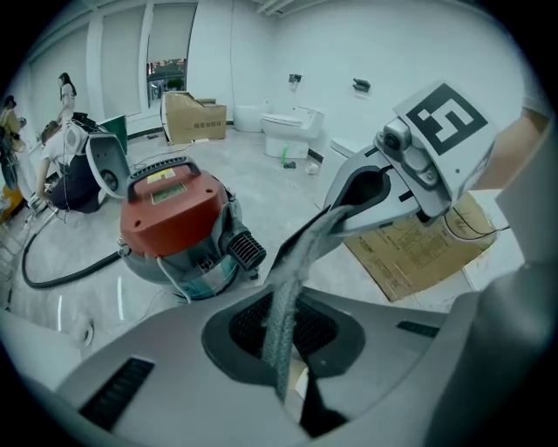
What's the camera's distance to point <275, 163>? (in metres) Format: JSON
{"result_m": 1.362}
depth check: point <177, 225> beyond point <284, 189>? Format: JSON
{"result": false}
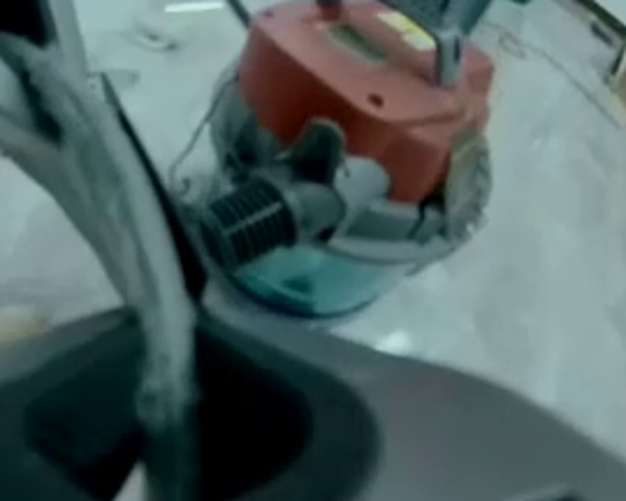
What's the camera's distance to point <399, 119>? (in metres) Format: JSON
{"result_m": 0.230}
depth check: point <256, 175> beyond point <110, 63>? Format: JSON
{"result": false}
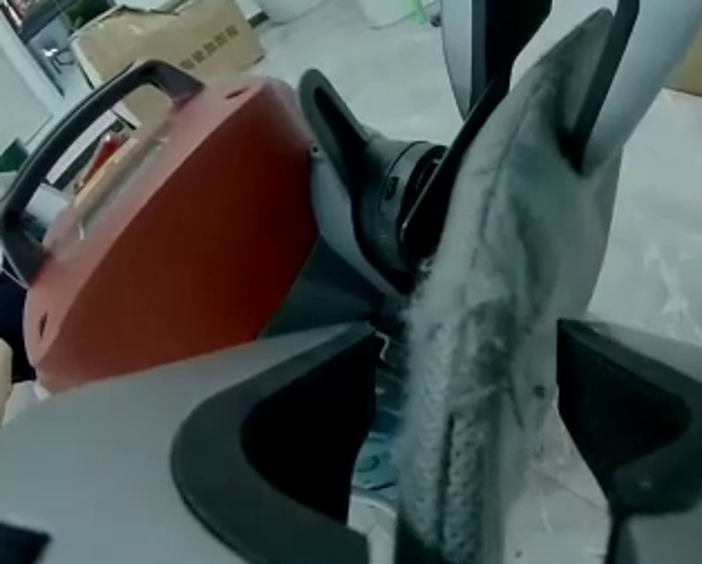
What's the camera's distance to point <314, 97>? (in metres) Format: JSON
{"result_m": 0.116}
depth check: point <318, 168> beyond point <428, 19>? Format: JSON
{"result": false}
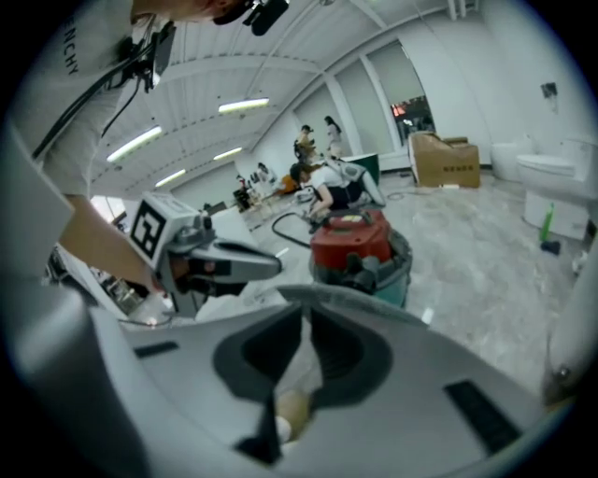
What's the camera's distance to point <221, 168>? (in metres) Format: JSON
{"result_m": 6.062}
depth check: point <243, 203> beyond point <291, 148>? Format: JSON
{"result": true}
